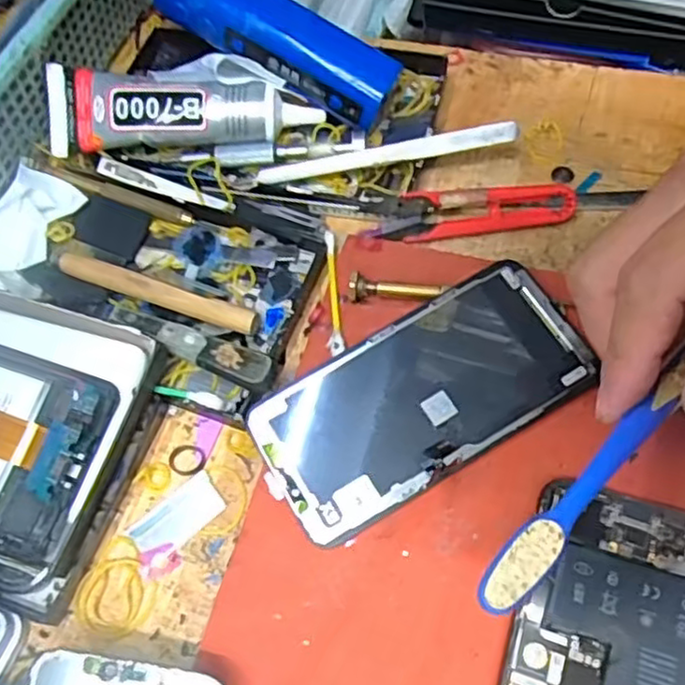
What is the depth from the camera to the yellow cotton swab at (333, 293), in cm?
31.9
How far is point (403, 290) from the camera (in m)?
0.309
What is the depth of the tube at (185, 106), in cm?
35.2
